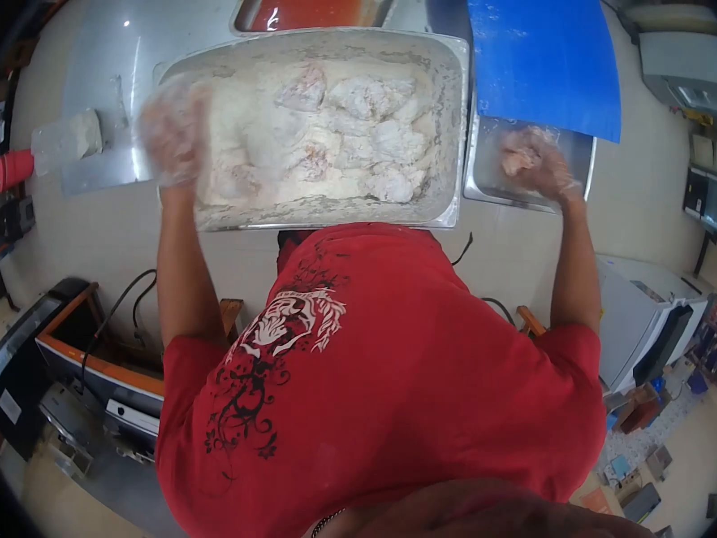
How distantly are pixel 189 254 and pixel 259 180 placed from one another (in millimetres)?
212

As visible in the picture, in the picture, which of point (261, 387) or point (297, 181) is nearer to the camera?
point (261, 387)

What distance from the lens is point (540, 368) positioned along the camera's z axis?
197mm

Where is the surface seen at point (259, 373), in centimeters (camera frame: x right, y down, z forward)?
(-7.5, 7.8, 19.0)

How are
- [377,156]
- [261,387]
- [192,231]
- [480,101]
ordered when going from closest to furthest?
[261,387], [192,231], [480,101], [377,156]

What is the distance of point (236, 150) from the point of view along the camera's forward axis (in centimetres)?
48.3

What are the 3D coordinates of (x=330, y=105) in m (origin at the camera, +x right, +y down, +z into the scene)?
(-0.054, -0.292, 0.432)

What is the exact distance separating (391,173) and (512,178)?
0.791 feet

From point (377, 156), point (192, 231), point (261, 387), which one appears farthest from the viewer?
point (377, 156)

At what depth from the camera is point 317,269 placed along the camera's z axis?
1.024 ft

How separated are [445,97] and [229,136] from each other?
408mm

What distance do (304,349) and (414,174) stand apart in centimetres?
38.7

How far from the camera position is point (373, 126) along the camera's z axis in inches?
17.52

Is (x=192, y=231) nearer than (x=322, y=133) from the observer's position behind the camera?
Yes

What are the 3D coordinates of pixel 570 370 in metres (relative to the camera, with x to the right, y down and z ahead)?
(0.219, 0.107, 0.211)

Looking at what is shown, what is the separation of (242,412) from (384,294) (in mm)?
164

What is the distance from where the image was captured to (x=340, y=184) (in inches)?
20.85

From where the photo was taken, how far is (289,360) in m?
0.197

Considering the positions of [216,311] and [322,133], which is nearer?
[216,311]

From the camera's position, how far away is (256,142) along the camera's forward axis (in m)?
0.442

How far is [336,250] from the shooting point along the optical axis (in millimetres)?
340

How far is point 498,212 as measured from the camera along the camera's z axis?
4.856 ft

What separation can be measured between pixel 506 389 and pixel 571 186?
376mm
